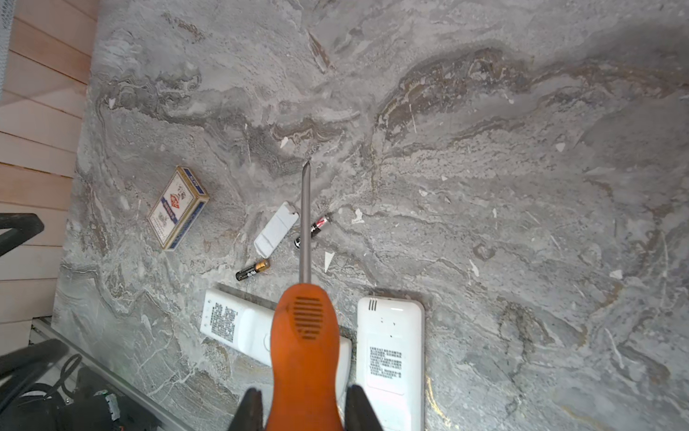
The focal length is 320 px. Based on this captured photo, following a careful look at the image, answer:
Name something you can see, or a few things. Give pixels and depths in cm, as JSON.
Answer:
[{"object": "orange-handled screwdriver", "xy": [303, 339], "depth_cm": 9.1}, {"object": "playing-card box", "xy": [177, 207], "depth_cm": 37.7}]

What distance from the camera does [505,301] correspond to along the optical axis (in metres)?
0.249

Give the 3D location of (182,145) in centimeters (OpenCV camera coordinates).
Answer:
(-22.7, -9.1, 41.2)

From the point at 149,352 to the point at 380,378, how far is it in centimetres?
33.0

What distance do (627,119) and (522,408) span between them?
0.194 m

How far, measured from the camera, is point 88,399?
37.9 centimetres

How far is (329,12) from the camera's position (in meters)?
0.339

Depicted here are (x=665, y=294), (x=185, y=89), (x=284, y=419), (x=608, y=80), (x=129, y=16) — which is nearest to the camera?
(x=284, y=419)

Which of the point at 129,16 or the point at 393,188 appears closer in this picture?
the point at 393,188

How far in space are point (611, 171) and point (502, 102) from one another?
0.083m

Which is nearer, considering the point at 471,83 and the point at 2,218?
the point at 2,218

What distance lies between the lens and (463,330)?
0.257 meters

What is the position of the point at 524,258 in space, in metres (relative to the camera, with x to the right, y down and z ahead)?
(0.127, 0.030, 0.248)

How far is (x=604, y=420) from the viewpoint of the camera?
222mm

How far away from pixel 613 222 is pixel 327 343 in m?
0.229

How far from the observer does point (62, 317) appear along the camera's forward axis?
1.626 ft

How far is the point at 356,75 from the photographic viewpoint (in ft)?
1.045

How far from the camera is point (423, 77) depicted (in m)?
0.292
